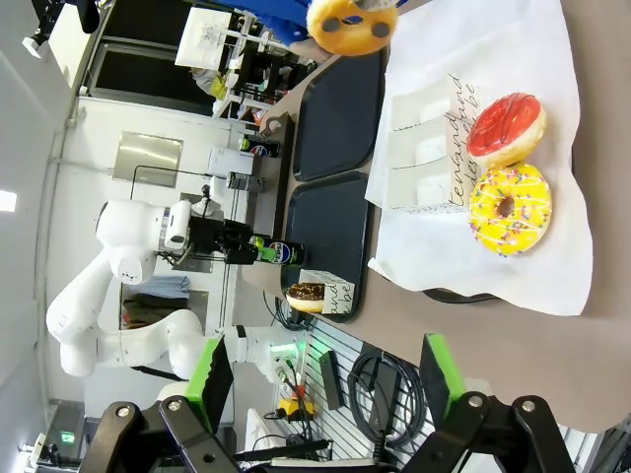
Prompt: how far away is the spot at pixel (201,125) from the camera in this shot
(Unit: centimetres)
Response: 413.8 centimetres

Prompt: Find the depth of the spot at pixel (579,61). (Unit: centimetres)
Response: 25.6 centimetres

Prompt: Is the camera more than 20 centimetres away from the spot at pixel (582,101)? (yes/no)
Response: yes

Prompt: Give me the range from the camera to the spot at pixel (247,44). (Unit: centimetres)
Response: 289.7 centimetres

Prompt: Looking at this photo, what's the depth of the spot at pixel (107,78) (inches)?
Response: 140.6 inches

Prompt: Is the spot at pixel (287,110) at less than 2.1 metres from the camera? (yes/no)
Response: yes

